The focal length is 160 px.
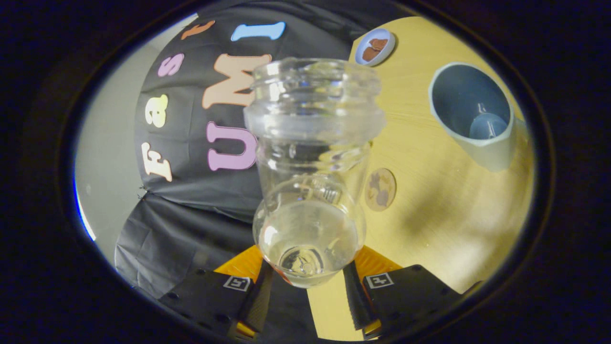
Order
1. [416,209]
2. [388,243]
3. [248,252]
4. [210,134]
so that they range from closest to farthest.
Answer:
1. [248,252]
2. [416,209]
3. [388,243]
4. [210,134]

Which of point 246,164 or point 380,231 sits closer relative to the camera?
point 380,231

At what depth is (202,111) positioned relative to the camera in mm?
603

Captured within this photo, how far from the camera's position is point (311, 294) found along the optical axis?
469 millimetres

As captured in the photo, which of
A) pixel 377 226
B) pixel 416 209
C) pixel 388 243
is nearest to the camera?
pixel 416 209

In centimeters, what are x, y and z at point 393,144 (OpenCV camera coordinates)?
(16.4, -7.7, 27.1)

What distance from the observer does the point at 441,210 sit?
0.15m

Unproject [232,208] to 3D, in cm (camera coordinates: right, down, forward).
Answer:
(-49.0, 22.0, 88.8)

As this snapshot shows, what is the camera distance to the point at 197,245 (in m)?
0.62

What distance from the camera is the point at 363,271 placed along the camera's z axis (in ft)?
0.26

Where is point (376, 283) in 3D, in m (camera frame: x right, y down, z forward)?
(0.036, 0.065, 0.061)

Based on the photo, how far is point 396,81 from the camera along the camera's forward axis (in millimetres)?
253

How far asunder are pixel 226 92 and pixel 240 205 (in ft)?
2.47

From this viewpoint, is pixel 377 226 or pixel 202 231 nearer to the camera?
pixel 377 226

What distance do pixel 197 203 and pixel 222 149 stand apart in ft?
1.52

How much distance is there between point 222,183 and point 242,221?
0.959 feet

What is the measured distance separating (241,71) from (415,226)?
2.995 feet

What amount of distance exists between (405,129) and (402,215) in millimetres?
178

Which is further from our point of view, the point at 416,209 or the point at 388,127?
the point at 388,127

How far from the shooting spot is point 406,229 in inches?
7.84

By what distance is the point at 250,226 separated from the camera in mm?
838

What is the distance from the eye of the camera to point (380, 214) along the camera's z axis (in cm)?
27.1

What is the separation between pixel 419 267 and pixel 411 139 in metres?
0.24
